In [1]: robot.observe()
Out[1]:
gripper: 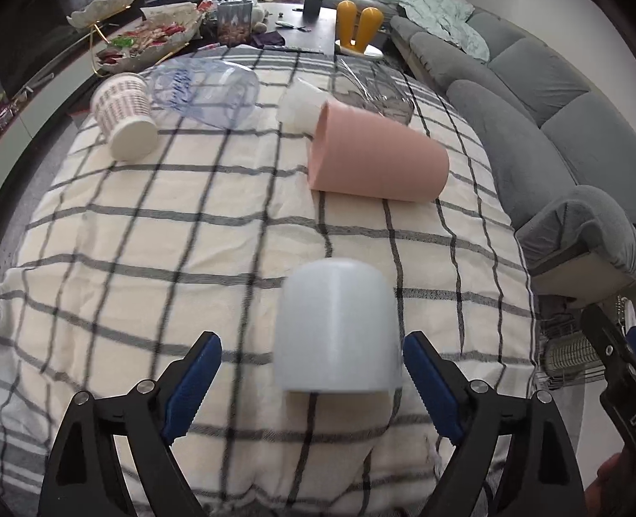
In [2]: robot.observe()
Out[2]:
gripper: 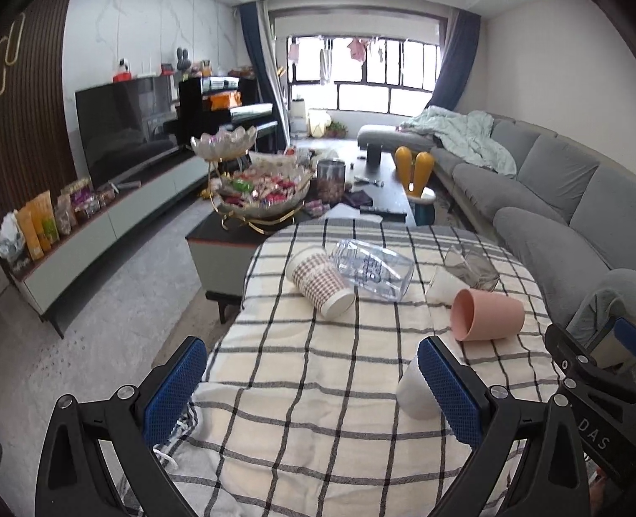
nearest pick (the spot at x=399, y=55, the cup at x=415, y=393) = the cup at x=415, y=393
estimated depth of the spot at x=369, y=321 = 353 mm
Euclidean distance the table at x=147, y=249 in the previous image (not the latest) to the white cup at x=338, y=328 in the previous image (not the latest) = 157 mm
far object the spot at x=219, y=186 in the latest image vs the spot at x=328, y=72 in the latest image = the spot at x=328, y=72 in the latest image
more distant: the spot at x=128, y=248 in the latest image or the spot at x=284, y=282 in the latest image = the spot at x=128, y=248 in the latest image
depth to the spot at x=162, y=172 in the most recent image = 1535 mm
